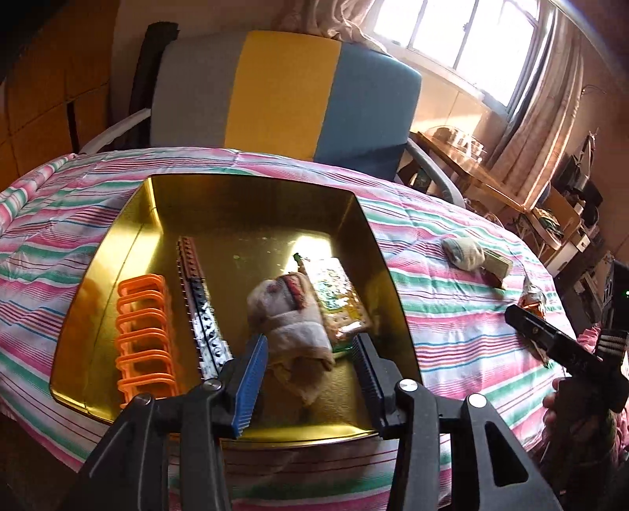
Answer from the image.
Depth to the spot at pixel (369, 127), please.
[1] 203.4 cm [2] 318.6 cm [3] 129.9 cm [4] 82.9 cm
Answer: [4] 82.9 cm
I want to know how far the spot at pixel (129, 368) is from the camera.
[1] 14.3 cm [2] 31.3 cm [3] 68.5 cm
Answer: [1] 14.3 cm
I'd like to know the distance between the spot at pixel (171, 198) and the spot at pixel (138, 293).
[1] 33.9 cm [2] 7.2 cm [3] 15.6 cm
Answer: [3] 15.6 cm
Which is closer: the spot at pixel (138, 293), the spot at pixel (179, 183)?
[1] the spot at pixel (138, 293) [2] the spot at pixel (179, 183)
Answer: [1] the spot at pixel (138, 293)
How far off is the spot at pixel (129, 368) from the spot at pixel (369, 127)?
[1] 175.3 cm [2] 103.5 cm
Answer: [2] 103.5 cm
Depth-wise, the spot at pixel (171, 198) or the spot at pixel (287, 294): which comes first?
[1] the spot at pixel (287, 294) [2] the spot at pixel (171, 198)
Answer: [1] the spot at pixel (287, 294)
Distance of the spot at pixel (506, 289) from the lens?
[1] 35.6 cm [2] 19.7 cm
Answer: [1] 35.6 cm
